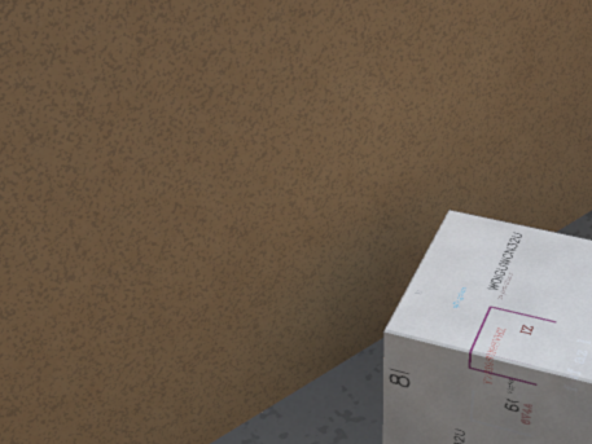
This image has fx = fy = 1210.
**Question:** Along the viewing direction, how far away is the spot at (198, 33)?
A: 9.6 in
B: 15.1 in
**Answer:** B

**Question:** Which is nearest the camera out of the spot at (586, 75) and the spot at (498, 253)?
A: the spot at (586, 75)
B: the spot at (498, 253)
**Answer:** B

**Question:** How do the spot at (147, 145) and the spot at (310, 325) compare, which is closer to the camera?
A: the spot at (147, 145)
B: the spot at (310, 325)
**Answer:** A

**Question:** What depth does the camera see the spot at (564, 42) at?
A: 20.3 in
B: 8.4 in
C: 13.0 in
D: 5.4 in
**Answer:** A

